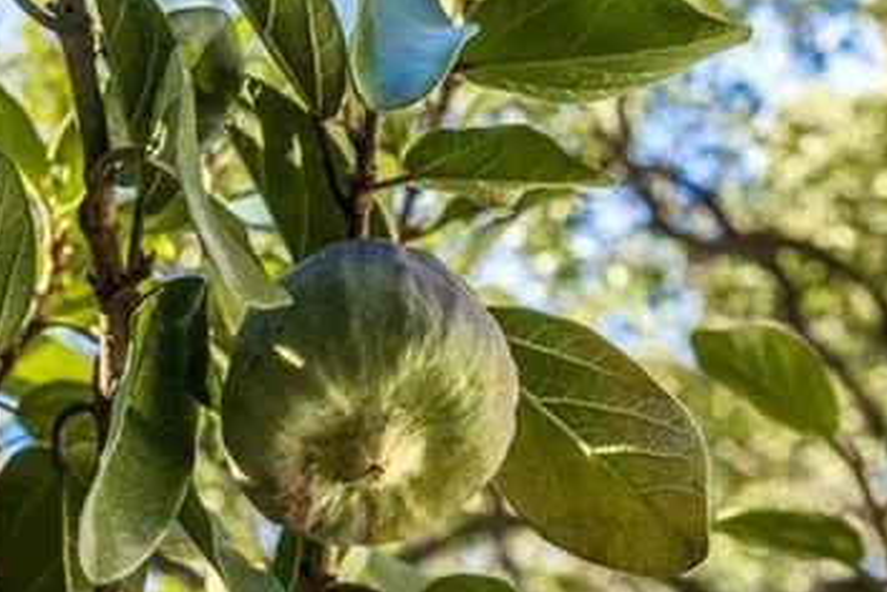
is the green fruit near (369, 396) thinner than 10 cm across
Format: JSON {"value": true}
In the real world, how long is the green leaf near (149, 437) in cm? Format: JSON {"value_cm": 6.1}
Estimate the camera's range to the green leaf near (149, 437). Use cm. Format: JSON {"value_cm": 59.0}
